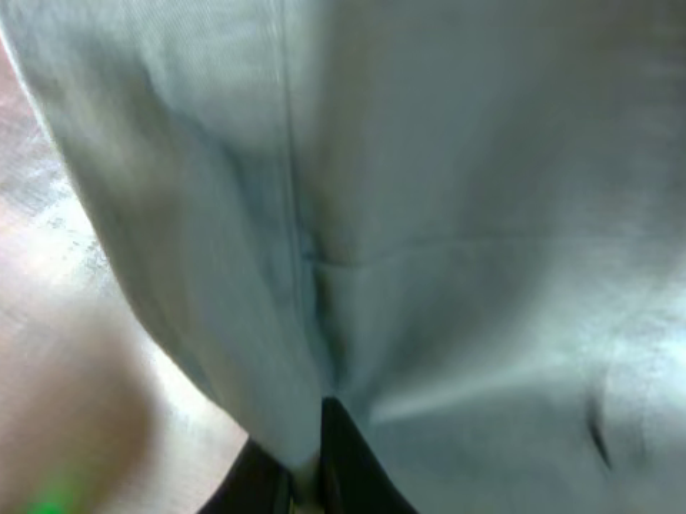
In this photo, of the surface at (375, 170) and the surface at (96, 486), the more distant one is the surface at (96, 486).
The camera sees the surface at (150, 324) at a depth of 4.6 inches.
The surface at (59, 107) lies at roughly 3.7 inches from the camera.
